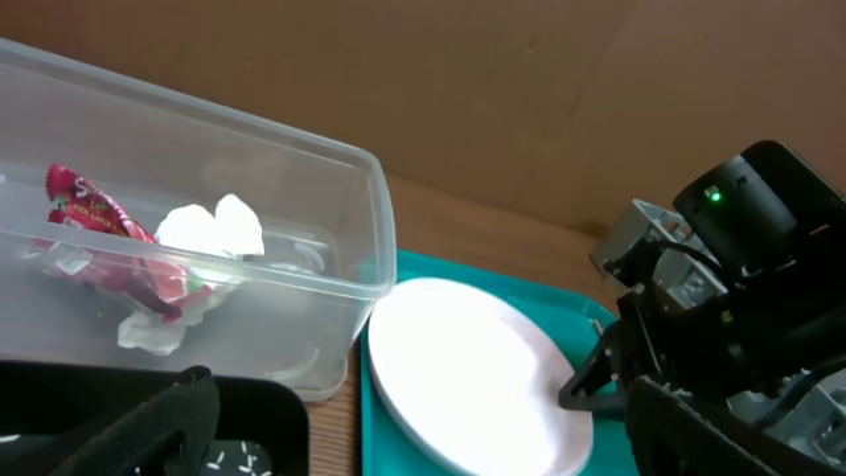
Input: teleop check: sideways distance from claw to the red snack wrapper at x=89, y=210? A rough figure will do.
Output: left 8 inches
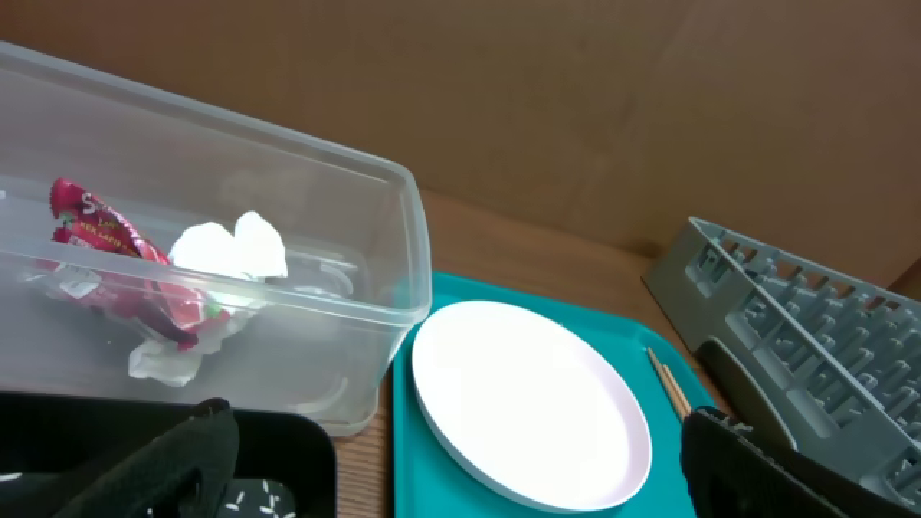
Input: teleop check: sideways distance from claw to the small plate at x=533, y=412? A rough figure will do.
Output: right 2 inches
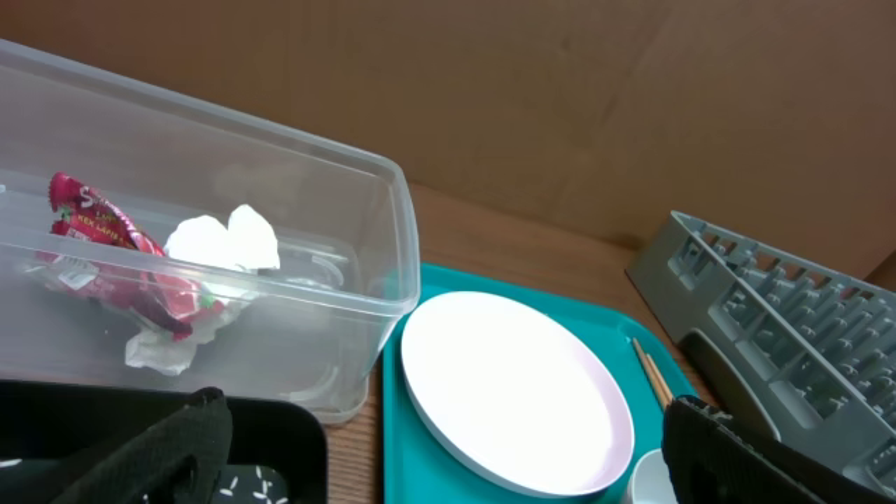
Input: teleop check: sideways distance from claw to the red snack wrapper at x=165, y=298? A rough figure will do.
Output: left 5 inches
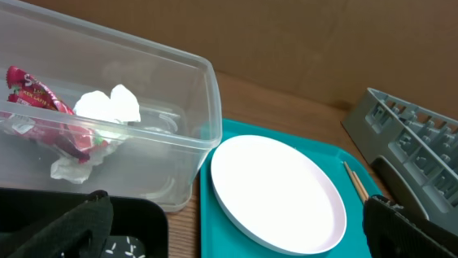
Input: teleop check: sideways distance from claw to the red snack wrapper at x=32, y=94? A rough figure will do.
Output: left 8 inches
